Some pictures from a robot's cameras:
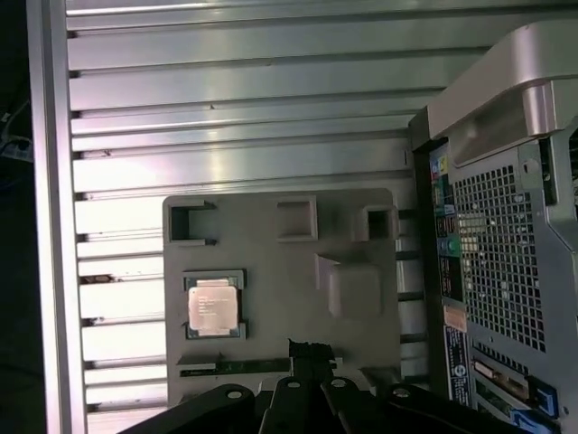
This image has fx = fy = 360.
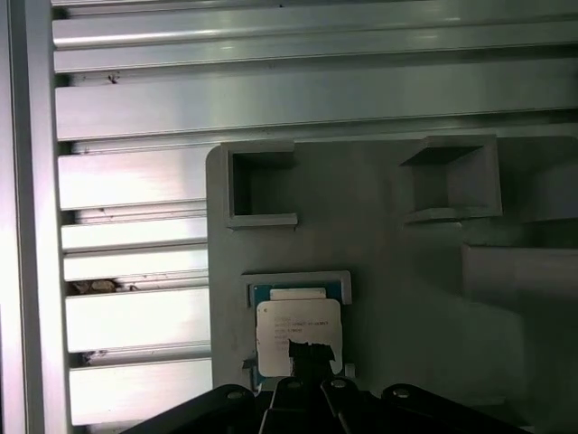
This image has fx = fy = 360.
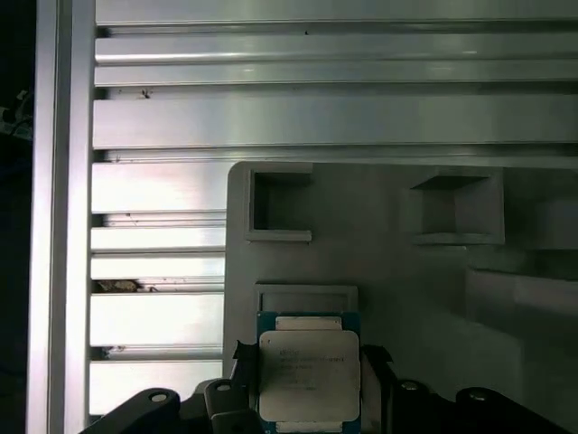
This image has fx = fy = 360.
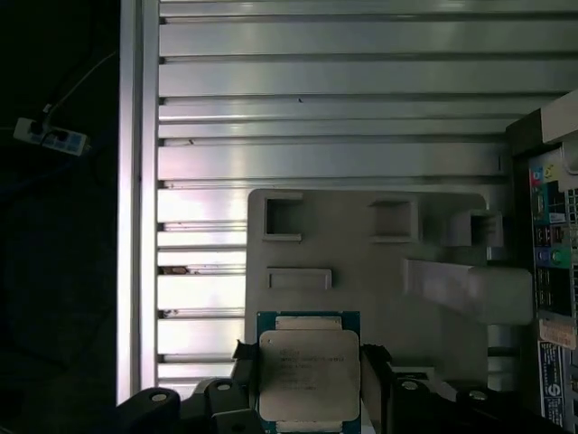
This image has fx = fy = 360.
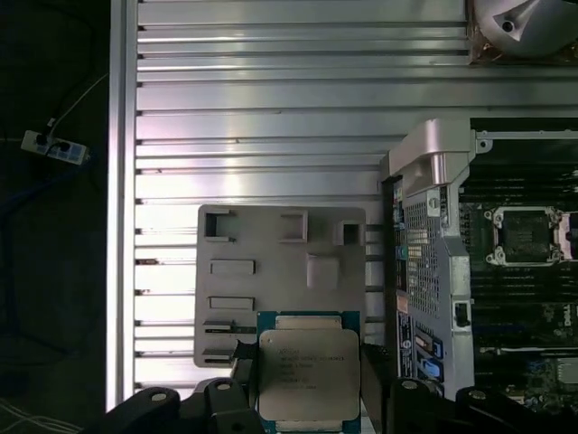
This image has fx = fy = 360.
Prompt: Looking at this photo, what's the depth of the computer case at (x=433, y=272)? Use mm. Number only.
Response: 332

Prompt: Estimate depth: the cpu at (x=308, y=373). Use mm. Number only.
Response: 152

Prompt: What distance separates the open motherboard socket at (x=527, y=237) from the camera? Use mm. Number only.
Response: 449

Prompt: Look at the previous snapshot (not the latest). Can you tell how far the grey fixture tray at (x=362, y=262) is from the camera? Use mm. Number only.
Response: 321

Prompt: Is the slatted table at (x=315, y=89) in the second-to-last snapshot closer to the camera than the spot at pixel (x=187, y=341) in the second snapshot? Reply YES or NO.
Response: NO

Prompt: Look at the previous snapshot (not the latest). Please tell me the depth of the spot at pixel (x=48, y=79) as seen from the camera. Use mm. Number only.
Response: 1184

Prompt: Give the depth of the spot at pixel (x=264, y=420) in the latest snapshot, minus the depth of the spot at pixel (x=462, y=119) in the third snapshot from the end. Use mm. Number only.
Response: -69

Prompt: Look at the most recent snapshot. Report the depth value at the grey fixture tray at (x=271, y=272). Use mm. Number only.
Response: 460

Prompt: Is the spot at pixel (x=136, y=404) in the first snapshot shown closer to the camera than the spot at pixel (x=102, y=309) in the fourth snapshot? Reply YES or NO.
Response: YES

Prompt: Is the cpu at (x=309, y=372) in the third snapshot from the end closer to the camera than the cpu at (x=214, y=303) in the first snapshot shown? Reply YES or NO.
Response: YES

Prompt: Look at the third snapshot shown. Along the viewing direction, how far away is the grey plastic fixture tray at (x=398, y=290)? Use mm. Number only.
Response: 208

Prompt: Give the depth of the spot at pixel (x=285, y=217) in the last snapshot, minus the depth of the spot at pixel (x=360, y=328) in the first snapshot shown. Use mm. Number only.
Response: 127

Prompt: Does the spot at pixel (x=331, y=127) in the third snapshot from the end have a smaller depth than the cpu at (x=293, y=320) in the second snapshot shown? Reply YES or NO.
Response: NO

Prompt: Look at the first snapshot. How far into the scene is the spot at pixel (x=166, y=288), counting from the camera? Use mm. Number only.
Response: 331

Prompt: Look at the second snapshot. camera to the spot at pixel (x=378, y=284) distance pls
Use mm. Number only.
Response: 197

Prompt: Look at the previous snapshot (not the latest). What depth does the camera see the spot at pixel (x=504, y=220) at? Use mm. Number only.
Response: 330

